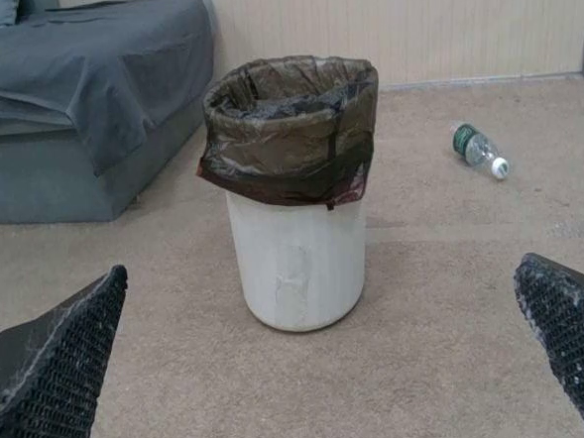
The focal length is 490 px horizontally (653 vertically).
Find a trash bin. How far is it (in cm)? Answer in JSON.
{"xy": [292, 119], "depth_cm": 56.3}
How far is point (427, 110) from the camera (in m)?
1.26
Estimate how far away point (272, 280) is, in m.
0.63
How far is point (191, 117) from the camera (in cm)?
140.5
